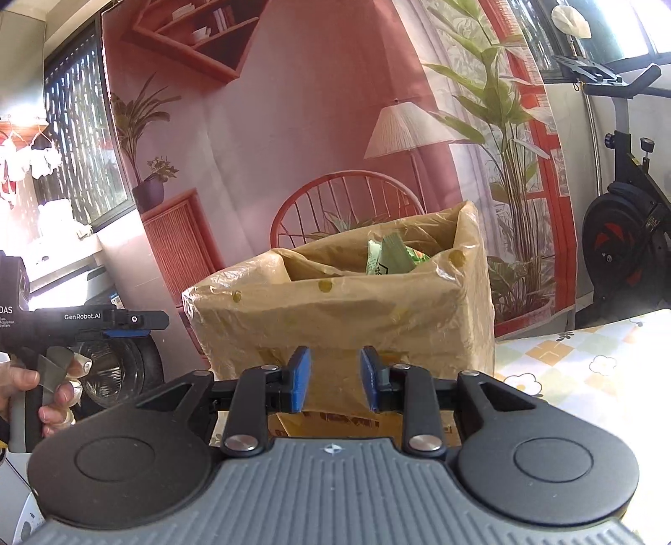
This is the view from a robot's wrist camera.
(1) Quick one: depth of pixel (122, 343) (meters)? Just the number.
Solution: 1.071
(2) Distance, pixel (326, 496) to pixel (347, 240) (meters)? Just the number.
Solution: 0.383
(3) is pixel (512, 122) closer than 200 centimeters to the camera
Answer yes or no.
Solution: Yes
